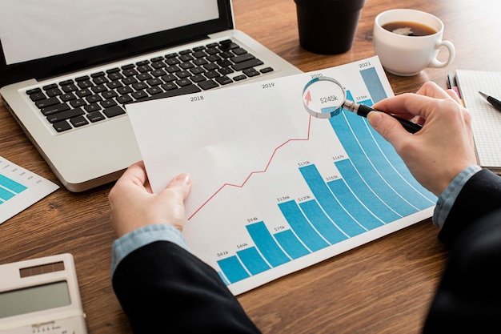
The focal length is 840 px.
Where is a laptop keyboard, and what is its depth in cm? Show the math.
Position in the image: (142, 82)
Endpoints: (41, 109), (257, 58)
Span in pixels = sqrt((257 - 41)^2 + (109 - 58)^2) = 222 px
Real span: about 25.3 cm
Depth = focal length * real span / span in pixels = 840 * 25.3 / 222 = 95.7 cm
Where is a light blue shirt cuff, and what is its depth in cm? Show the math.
Position in the image: (144, 240)
Endpoints: (111, 251), (178, 230)
Span in pixels = sqrt((178 - 111)^2 + (251 - 230)^2) = 70 px
Real span: about 6.1 cm
Depth = focal length * real span / span in pixels = 840 * 6.1 / 70 = 73.2 cm
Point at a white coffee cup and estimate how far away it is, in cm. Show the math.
Position in the image: (410, 46)
Endpoints: (374, 34), (454, 54)
Span in pixels = sqrt((454 - 374)^2 + (54 - 34)^2) = 82 px
Real span: about 10.0 cm
Depth = focal length * real span / span in pixels = 840 * 10.0 / 82 = 102.4 cm
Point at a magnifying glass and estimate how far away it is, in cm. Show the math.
Position in the image: (336, 102)
Endpoints: (302, 90), (421, 127)
Span in pixels = sqrt((421 - 302)^2 + (127 - 90)^2) = 125 px
Real span: about 12.7 cm
Depth = focal length * real span / span in pixels = 840 * 12.7 / 125 = 85.3 cm
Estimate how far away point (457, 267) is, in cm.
57.4
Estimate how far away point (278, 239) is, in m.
0.779
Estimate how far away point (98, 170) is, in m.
0.838
